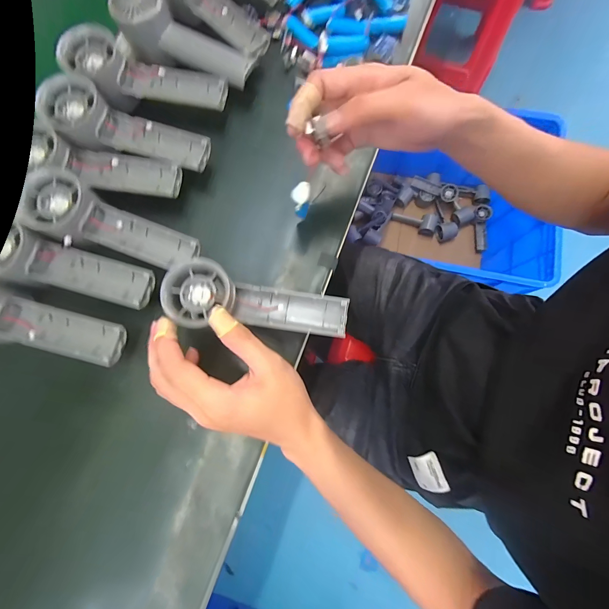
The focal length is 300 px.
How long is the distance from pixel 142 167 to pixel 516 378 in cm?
45.3

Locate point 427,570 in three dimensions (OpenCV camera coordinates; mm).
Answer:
(104, 226, 259)

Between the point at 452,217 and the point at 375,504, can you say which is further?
the point at 452,217

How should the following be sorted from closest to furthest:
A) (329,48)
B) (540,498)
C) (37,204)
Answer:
1. (540,498)
2. (37,204)
3. (329,48)

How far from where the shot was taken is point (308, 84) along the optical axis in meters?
0.218

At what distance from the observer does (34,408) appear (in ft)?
0.972

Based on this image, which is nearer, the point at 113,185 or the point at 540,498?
the point at 540,498

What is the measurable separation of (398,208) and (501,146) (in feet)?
2.782

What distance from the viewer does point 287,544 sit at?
1025 mm

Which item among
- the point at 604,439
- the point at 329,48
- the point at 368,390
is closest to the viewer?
the point at 604,439

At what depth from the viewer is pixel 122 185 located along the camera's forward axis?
301 mm

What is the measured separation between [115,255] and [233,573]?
1055 millimetres

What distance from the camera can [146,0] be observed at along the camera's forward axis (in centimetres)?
31.7

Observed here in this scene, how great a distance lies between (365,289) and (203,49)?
0.370 metres

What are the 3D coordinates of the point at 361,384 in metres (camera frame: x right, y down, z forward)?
(0.088, 0.123, 0.470)

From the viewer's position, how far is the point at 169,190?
30.2 cm

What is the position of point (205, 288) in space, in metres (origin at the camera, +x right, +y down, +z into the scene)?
(-0.087, -0.014, 0.268)

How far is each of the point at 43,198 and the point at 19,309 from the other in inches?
4.02

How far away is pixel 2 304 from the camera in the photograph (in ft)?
0.886

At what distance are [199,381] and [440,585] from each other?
0.870ft

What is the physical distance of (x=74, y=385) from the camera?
0.304m

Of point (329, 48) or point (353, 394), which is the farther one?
point (353, 394)

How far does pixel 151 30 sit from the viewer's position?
318 mm
